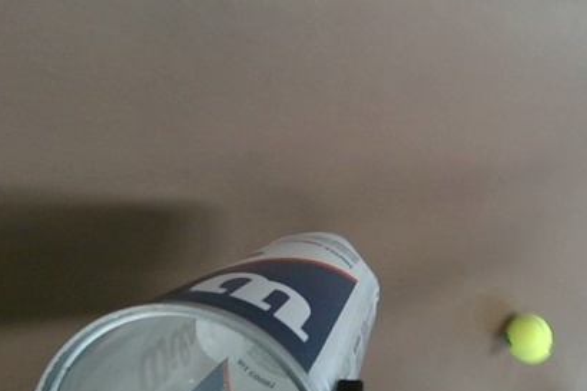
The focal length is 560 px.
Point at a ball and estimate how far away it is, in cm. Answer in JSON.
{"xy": [527, 332], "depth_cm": 78.5}
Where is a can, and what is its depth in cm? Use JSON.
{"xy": [196, 368], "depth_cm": 20.6}
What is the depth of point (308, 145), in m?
0.409
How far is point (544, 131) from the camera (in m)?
0.664
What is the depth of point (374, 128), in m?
0.453
